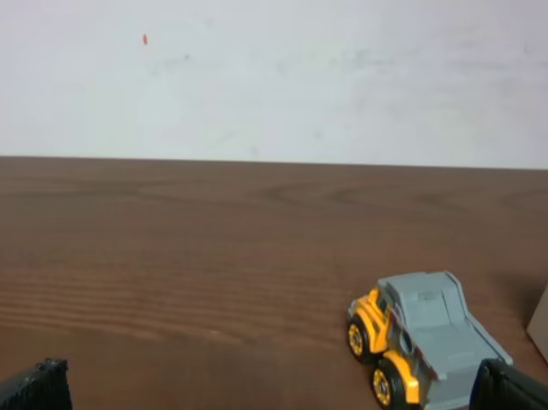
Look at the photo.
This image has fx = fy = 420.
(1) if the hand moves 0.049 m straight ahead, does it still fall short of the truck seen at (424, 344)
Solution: yes
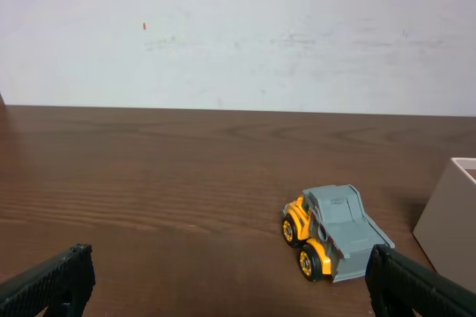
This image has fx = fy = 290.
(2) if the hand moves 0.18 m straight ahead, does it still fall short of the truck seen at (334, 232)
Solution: no
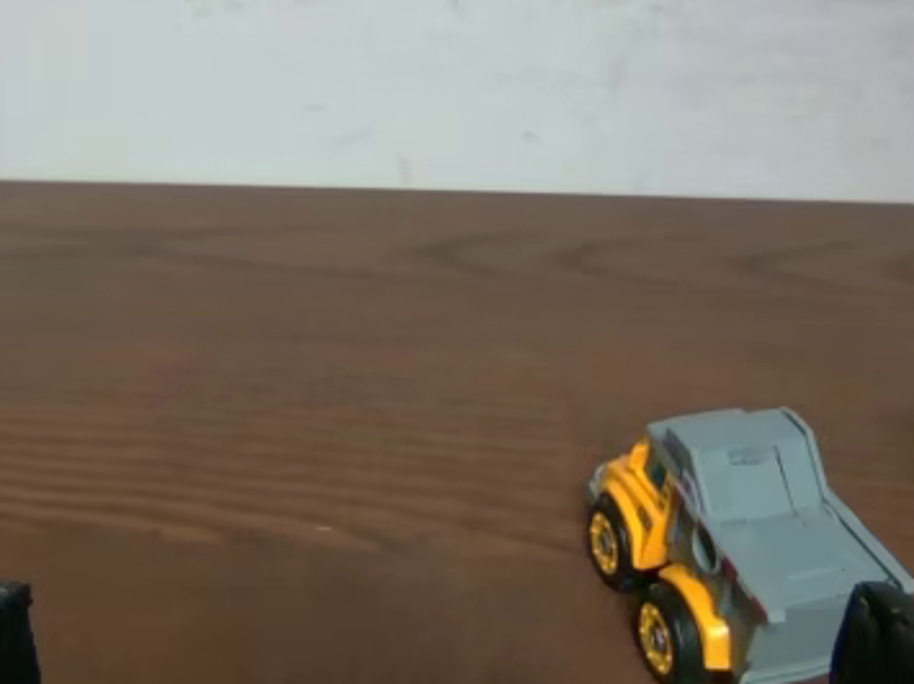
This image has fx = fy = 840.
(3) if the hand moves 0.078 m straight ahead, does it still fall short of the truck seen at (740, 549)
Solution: yes
